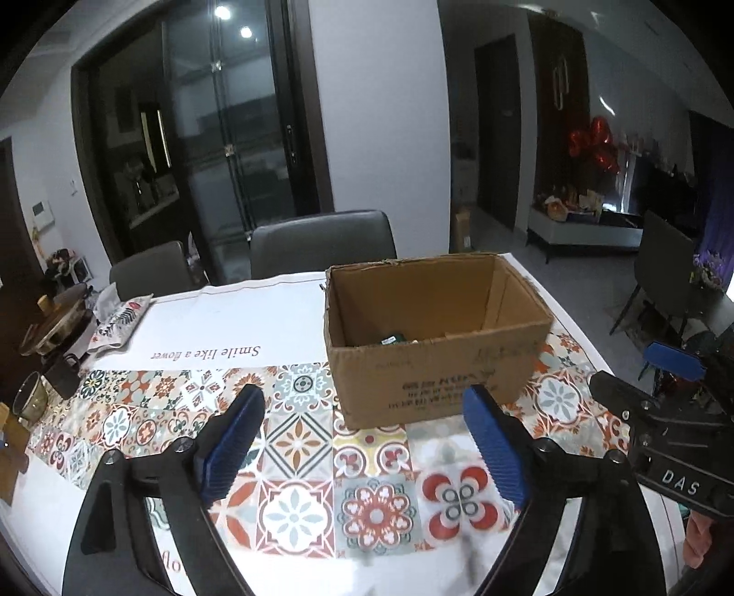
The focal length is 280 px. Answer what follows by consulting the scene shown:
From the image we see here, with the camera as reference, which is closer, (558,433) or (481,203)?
(558,433)

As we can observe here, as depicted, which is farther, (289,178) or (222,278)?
(222,278)

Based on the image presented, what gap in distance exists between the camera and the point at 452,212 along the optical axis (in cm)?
141.3

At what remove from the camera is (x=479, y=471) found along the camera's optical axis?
0.268 m

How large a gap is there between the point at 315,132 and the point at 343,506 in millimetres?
1330

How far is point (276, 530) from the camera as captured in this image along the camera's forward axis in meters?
0.231

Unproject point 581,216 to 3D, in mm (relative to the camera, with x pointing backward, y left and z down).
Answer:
(-1715, -1793, -790)

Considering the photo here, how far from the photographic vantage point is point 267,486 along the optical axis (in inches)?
10.86

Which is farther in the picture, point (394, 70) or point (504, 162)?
point (504, 162)

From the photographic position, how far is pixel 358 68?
899 millimetres

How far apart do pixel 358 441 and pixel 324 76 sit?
1.343 metres

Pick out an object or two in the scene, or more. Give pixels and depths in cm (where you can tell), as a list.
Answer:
- worktop (293, 504): 25.6 cm
- green snack pack (393, 339)
- brown box (436, 362): 25.4 cm

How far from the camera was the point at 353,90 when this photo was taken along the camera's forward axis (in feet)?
3.167

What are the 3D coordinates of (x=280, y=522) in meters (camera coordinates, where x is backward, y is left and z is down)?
(-0.238, 0.092, 0.234)

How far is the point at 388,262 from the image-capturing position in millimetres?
349

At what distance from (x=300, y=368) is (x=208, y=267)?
1457 millimetres

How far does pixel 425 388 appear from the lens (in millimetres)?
280

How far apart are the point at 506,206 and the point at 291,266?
2.735 metres
